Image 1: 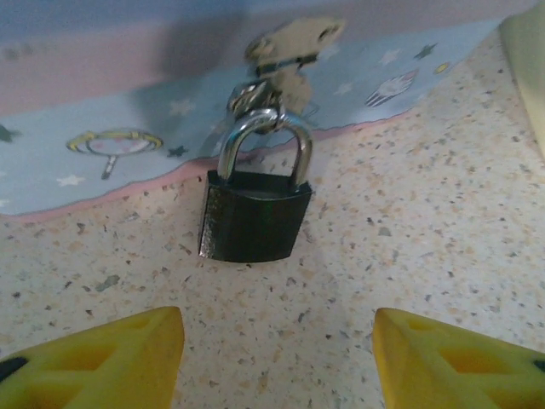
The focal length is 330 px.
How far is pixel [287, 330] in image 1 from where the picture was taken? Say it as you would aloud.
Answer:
eleven centimetres
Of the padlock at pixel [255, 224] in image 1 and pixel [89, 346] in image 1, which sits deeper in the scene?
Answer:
the padlock at pixel [255, 224] in image 1
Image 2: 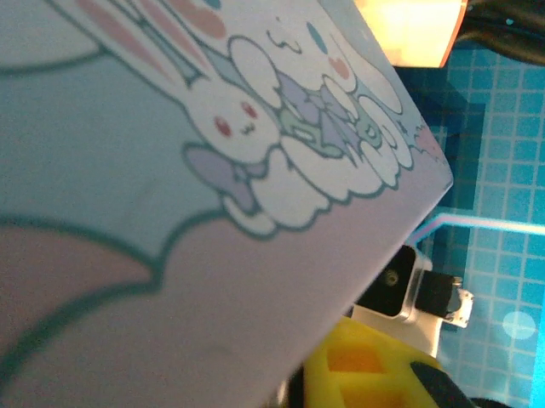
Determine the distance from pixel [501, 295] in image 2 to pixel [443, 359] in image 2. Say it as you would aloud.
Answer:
fourteen centimetres
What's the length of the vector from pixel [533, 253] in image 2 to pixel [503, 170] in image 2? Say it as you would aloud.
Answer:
fourteen centimetres
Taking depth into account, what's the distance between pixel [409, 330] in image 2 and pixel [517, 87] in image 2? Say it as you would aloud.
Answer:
fifty-three centimetres
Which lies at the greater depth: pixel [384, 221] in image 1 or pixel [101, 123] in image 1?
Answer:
pixel [384, 221] in image 1
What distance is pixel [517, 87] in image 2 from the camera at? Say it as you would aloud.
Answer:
fifty-two centimetres
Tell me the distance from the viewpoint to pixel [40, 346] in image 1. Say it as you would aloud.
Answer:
seven centimetres
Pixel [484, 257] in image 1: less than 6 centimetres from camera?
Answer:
no
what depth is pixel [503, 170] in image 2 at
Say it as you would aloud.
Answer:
fifty-two centimetres
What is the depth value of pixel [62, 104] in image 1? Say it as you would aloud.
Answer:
six centimetres
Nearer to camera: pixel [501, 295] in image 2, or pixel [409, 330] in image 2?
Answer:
pixel [409, 330] in image 2
